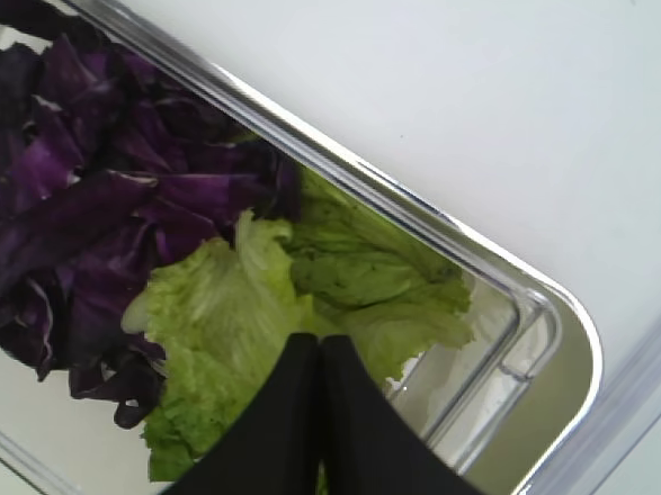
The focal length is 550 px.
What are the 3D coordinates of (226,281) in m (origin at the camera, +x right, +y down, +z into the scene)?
(-0.032, 0.011, 0.170)

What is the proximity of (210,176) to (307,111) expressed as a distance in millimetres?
47

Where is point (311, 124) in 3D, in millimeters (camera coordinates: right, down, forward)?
(-7, -44, 195)

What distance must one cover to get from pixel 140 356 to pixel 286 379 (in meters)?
0.129

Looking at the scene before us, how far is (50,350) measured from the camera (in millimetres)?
197

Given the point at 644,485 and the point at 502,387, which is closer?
the point at 502,387

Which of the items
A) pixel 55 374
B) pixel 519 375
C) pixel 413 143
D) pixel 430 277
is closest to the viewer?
pixel 519 375

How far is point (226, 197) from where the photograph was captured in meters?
0.167

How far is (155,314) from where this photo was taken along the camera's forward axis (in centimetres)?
17.6

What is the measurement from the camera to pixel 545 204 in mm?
187

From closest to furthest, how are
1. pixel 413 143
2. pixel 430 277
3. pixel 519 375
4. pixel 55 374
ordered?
pixel 519 375 → pixel 430 277 → pixel 413 143 → pixel 55 374

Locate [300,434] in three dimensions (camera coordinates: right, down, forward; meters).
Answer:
(-0.004, 0.027, 0.081)

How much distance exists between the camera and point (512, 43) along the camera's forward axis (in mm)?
181

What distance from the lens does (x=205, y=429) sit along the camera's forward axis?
7.94 inches

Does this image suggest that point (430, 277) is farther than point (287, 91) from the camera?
No

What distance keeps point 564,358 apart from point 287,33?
14.3 cm

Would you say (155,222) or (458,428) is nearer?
(458,428)

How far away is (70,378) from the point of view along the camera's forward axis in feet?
0.682

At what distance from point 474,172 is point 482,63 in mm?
36

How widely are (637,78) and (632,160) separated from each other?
0.026 m

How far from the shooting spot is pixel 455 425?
15.4cm

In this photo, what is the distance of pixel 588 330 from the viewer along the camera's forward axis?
0.591ft

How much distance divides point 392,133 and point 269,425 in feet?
0.433
